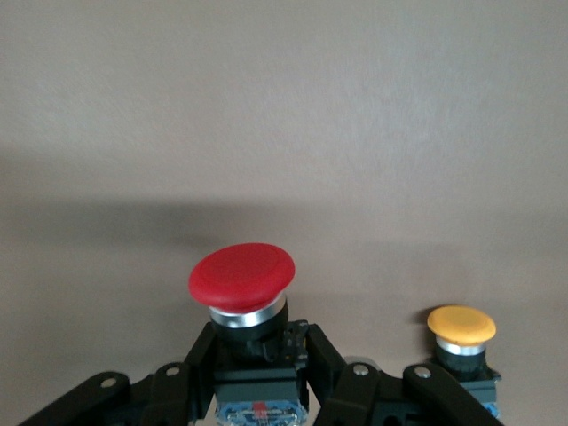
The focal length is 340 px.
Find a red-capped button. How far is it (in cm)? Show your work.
Pixel: (241, 277)
Edges: (189, 278), (292, 278)
Apparent span = 292 - 189 = 103 px
True span ≈ 3.6 cm
Depth = focal length · true span / apparent span = 340 · 3.6 / 103 = 11.9 cm
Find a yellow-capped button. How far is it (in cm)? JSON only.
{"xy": [462, 326], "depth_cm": 20.3}
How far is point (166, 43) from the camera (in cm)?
20.9
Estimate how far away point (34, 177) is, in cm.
22.3
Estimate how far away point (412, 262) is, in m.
0.226
